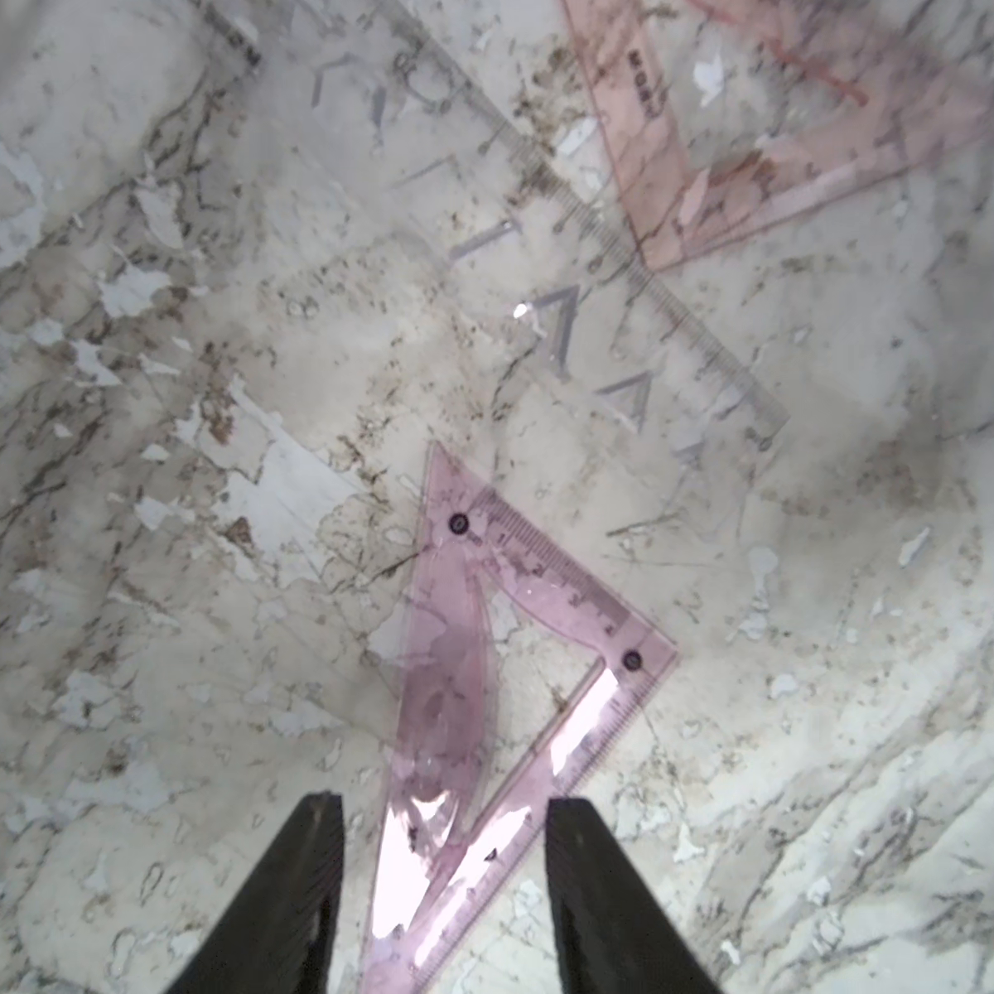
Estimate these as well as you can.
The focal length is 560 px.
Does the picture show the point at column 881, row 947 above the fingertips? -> No
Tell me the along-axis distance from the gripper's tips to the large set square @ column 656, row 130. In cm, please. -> 6.9 cm
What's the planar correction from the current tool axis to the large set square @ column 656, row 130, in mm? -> Right 43 mm and up 101 mm
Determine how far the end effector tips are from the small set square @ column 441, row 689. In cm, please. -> 2.7 cm
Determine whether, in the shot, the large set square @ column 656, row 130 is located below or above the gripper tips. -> Above
